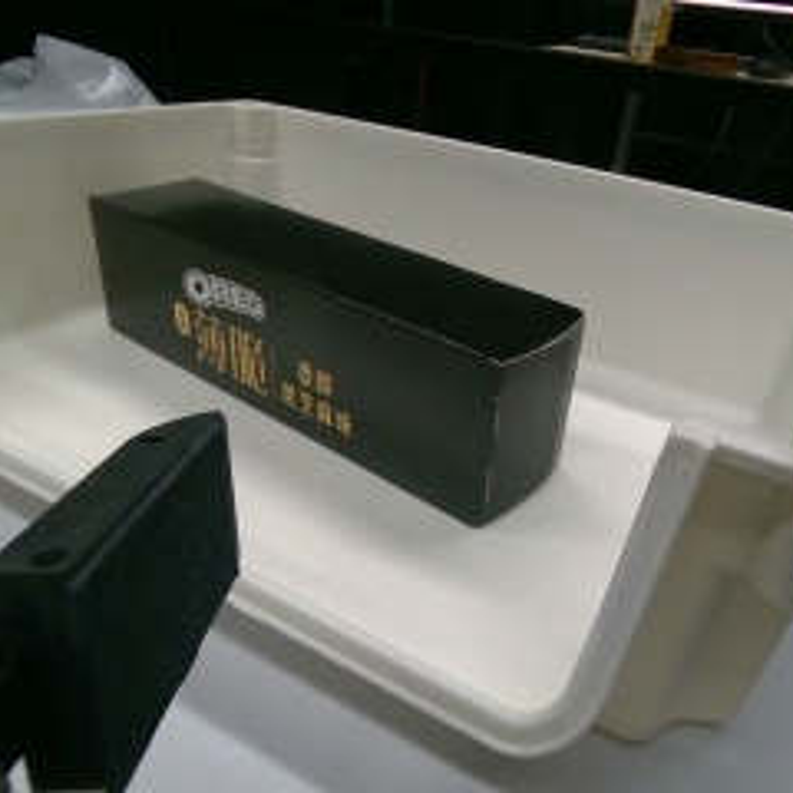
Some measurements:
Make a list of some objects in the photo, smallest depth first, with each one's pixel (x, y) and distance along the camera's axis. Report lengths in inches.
- black Oreo box: [451, 384], 7.6 in
- black keyboard: [589, 41], 65.0 in

